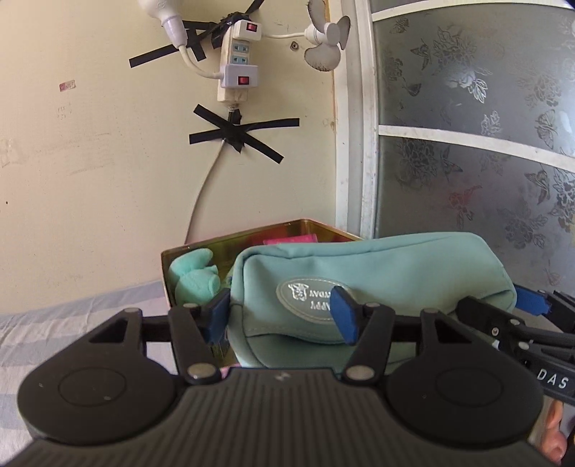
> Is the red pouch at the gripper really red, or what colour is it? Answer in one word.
Mint
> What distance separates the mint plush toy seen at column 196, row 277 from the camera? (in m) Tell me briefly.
Roughly 0.359 metres.
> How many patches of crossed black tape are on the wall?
There are two patches of crossed black tape on the wall.
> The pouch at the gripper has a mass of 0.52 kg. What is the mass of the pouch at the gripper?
0.52 kg
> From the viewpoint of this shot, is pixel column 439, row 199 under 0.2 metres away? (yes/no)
no
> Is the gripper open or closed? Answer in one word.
Open
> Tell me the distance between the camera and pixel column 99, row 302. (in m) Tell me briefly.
Depth: 0.402 metres.
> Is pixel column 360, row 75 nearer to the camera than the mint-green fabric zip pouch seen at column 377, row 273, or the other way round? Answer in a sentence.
That's the mint-green fabric zip pouch seen at column 377, row 273.
